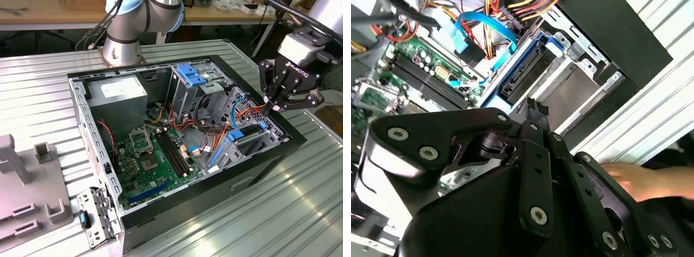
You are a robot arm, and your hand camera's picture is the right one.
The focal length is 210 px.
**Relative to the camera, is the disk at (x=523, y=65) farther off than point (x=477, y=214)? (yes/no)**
Yes.

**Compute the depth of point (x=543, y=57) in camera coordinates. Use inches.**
7.8 inches.

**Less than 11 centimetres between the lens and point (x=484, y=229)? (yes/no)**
Yes.

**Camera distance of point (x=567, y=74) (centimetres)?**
35.7 centimetres.

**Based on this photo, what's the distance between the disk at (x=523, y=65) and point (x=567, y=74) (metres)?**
0.172 metres.

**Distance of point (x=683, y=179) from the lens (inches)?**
16.8 inches.

